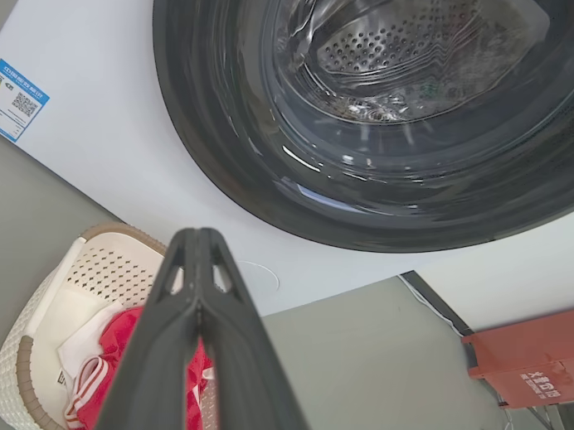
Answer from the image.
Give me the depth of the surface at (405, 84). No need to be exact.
47cm
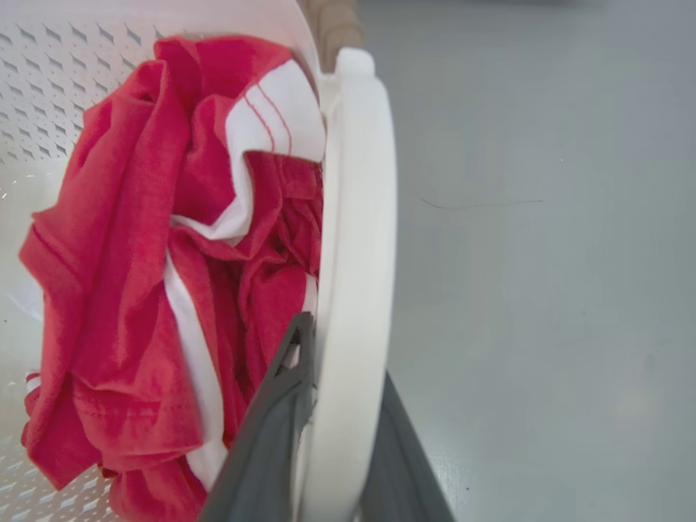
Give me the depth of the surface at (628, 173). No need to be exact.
21cm
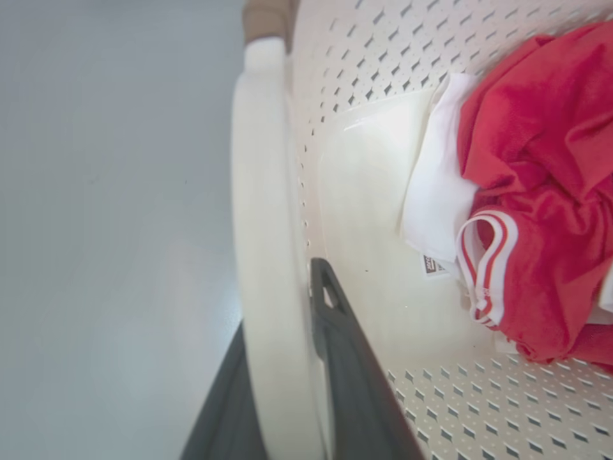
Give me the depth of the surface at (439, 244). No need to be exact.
20cm
